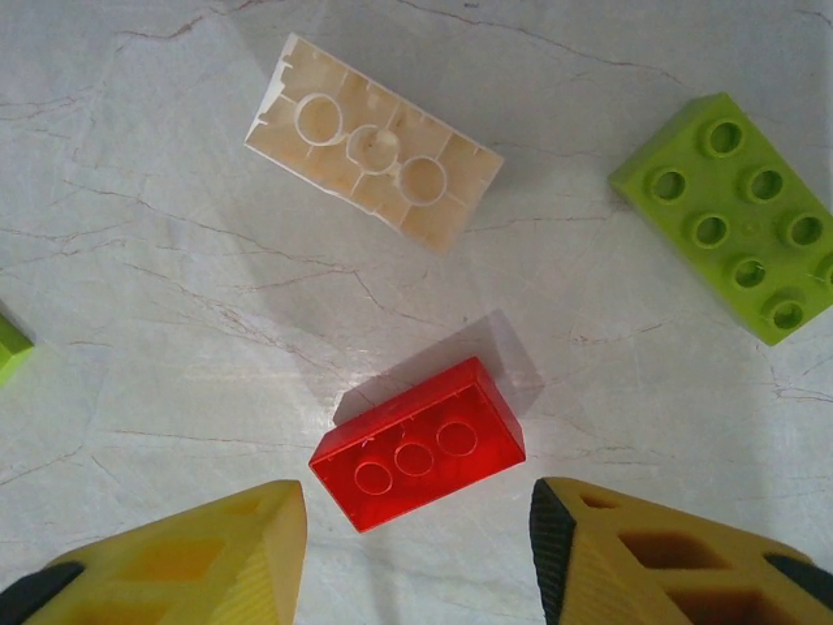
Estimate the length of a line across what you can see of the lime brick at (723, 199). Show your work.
True size ≈ 6.5 cm
Opposite edges: (660, 130), (825, 310)
Apparent size = √((825 − 660)² + (310 − 130)²) = 244 px
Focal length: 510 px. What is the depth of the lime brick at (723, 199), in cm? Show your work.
Distance from the camera = focal length × true size ÷ apparent size = 510 × 6.5 ÷ 244 = 13.6 cm
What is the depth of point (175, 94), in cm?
16.1
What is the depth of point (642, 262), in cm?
15.8
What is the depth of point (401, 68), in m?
0.150
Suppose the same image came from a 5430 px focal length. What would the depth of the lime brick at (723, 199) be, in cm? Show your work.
Distance from the camera = focal length × true size ÷ apparent size = 5430 × 6.5 ÷ 244 = 144.7 cm
